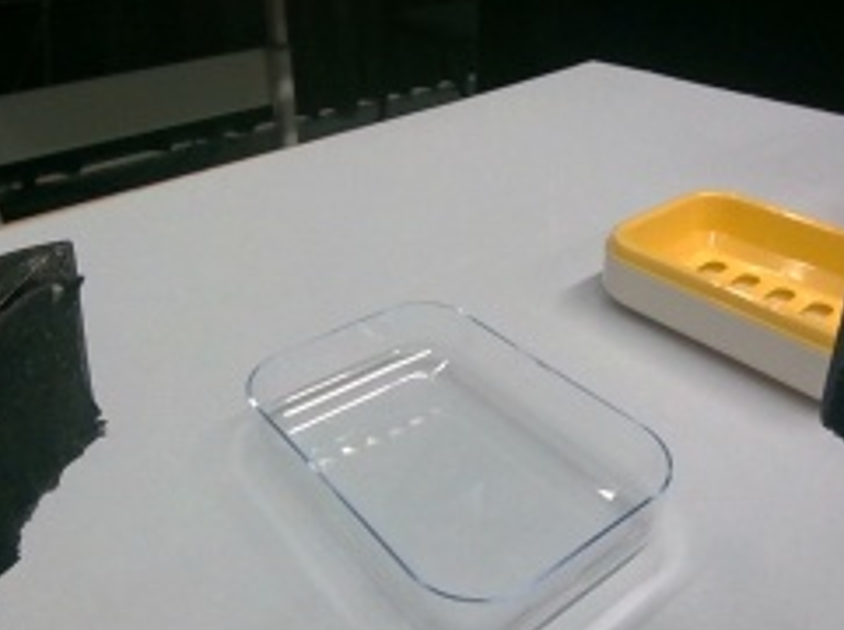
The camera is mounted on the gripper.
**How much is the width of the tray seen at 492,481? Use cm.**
About 10.0 cm

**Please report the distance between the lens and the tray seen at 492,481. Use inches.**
About 10.5 in

